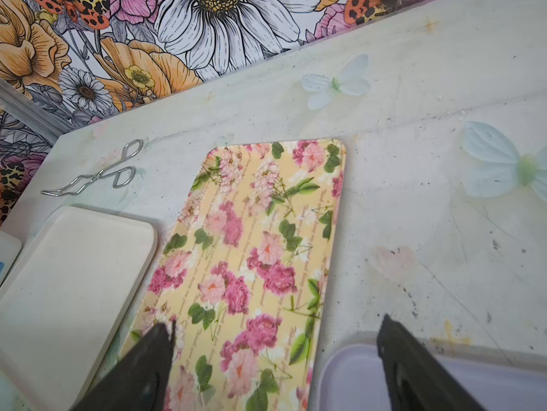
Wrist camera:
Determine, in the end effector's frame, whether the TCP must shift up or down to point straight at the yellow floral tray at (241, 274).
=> down
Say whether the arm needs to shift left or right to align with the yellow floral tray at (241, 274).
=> left
